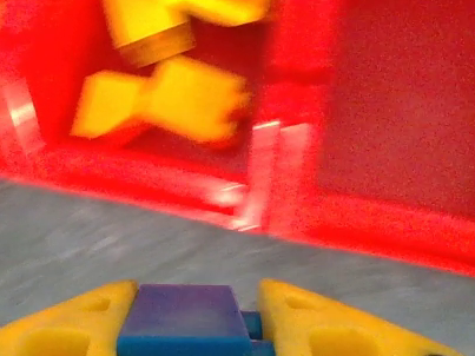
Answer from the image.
Find the depth of the yellow brick @ (107, 105). [mm] Format: JSON

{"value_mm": 226}

Hey, how wide's the orange lego @ (193, 99) in mm? Format: JSON

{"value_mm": 46}

Please compute the straight-line distance between the blue lego @ (186, 347) and the orange lego @ (193, 99). [mm] Format: JSON

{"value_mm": 161}

So which is further, the blue lego @ (186, 347) or the orange lego @ (193, 99)? Format: JSON

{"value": "orange lego"}

